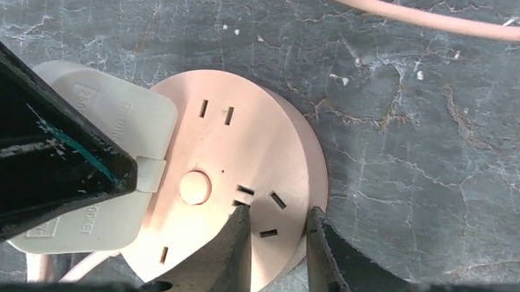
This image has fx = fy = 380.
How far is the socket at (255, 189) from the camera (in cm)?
15.9
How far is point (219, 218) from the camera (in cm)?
15.6
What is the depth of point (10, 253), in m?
0.242
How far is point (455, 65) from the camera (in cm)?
15.4
